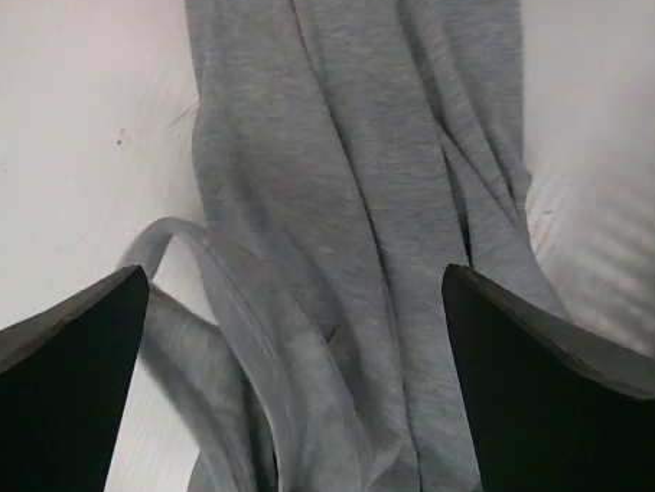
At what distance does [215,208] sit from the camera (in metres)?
0.286

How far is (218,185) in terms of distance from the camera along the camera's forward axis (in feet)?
0.936

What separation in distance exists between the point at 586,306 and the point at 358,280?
109 millimetres

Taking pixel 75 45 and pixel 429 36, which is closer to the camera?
pixel 429 36

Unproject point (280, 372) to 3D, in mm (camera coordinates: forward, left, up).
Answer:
(256, 21, -57)

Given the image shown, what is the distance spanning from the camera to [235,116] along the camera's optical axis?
27.5cm

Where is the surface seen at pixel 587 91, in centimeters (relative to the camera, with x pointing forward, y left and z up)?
(25.8, -11.8, 7.0)

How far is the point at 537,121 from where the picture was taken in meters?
0.263

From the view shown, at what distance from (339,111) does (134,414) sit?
204 millimetres

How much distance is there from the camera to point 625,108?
256mm

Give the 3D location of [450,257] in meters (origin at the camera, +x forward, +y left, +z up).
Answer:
(0.256, -0.055, -0.005)

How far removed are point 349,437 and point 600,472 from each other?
0.597 feet

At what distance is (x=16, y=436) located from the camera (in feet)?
0.273

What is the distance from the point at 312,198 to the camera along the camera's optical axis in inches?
10.22

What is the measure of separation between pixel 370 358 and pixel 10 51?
0.259m

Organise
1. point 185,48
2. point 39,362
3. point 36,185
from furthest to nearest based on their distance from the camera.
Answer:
point 36,185
point 185,48
point 39,362

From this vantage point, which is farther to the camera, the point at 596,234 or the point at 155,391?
the point at 155,391

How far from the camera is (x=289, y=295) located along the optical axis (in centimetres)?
26.1

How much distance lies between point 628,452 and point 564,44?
23.1 centimetres

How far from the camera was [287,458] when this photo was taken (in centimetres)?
24.8

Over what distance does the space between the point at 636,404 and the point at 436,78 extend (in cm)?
20.9

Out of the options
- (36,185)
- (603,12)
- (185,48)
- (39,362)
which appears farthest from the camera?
(36,185)

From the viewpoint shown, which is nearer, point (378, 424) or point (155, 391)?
point (378, 424)
